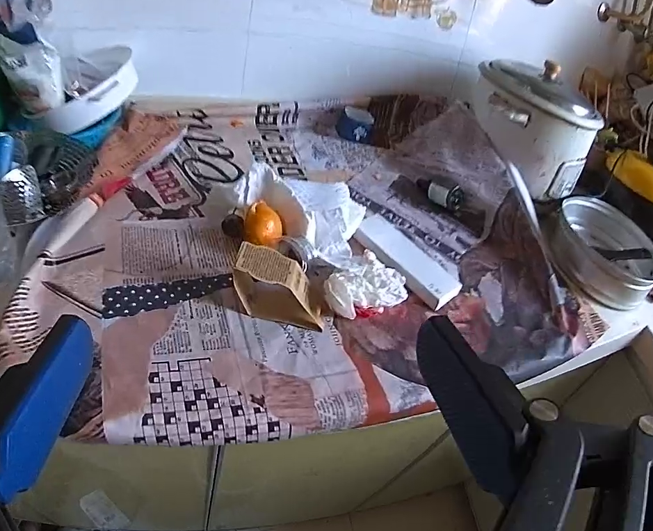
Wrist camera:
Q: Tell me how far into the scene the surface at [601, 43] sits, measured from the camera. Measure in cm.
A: The camera is 81.8 cm from the surface at [601, 43].
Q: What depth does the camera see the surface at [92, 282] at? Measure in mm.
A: Around 395 mm.
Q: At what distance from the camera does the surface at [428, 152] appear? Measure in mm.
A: 695 mm.
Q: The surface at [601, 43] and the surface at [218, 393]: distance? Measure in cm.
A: About 113.4 cm.
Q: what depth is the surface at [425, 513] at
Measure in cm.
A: 98.7 cm, roughly.
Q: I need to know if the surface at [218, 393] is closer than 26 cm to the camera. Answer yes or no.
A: No.
